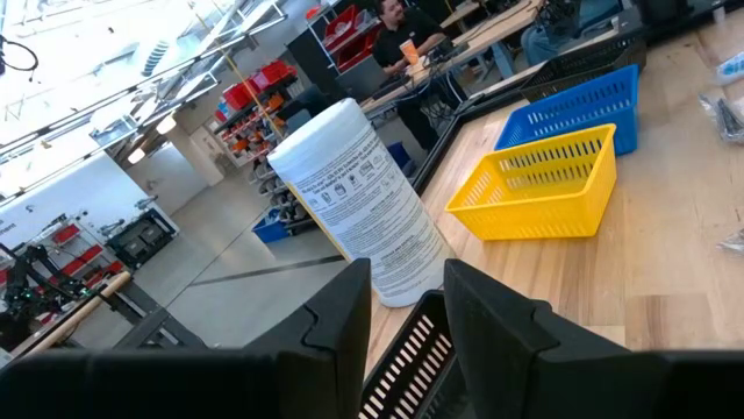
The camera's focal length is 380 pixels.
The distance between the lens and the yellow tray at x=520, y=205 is 34.7 centimeters.
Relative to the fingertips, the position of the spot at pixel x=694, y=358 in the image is lower.
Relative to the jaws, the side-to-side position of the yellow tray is 12.3 centimeters right.
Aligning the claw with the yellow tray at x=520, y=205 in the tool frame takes 12.3 centimeters right and 5.7 centimeters down.
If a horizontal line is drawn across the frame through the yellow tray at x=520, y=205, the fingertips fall below it.
